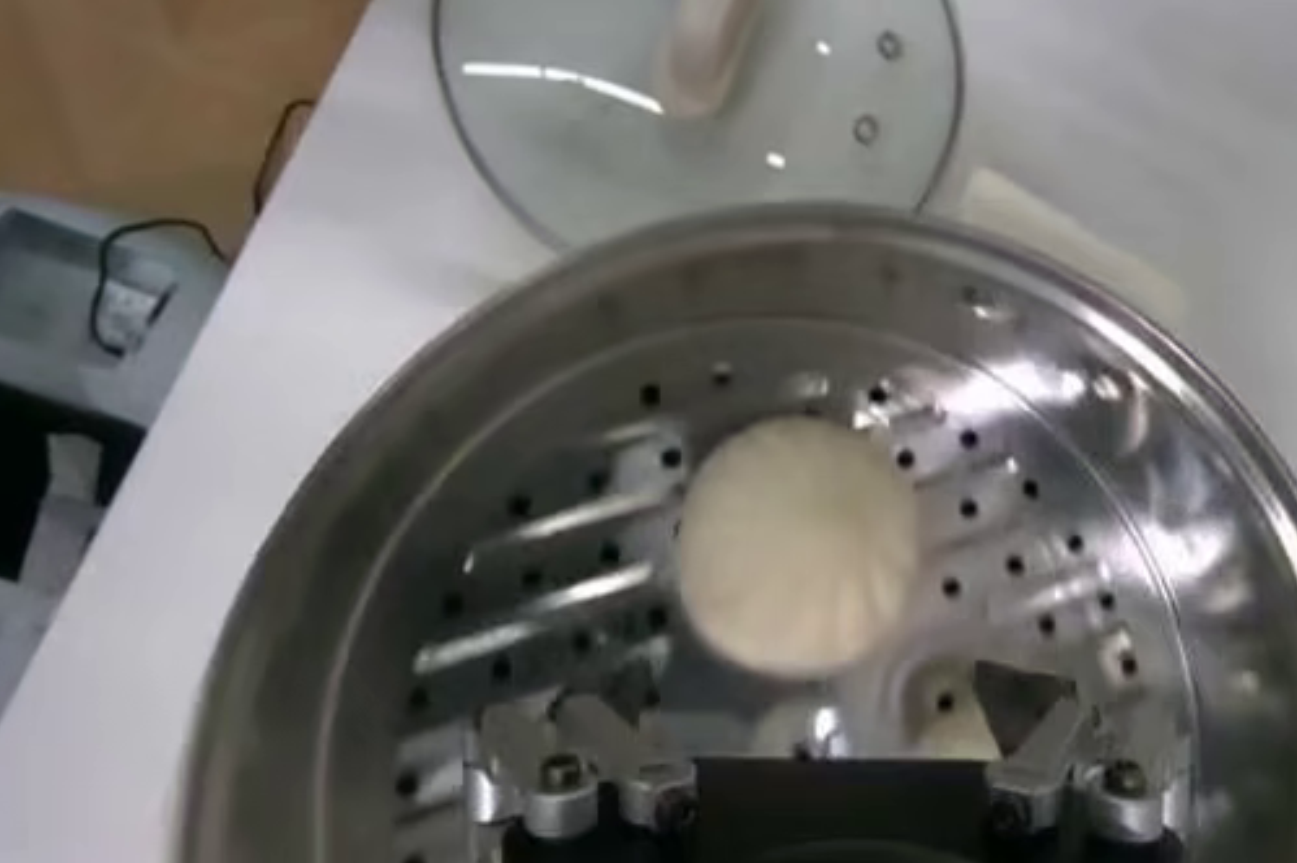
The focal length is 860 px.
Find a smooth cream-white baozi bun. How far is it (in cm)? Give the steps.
Location: (801, 518)
Edge pixels: (799, 419), (799, 677)
Size in pixels = 677 - 419 = 258 px
Physical size ≈ 7.6 cm
Distance from the camera = focal length · physical size / size in pixels = 860 · 7.6 / 258 = 25.3 cm
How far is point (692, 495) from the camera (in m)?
0.26
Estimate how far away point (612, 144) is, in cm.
44.9
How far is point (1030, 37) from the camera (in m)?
0.51
